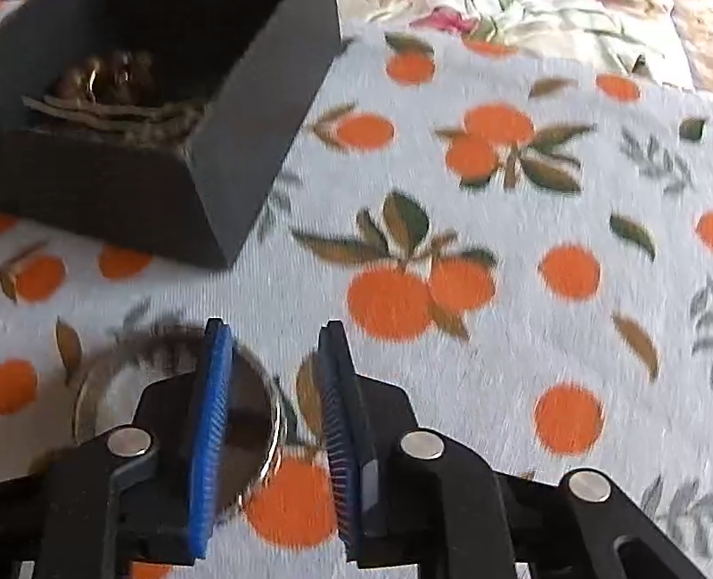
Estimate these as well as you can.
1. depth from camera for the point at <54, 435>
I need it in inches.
Around 5.7 in.
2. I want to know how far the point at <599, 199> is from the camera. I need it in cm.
Roughly 18.1 cm.
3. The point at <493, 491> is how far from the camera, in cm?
Looks like 7.7 cm.
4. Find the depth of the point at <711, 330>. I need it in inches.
Approximately 6.0 in.
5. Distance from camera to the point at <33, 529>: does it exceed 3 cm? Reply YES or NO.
YES.
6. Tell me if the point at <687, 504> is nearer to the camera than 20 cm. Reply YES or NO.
YES.
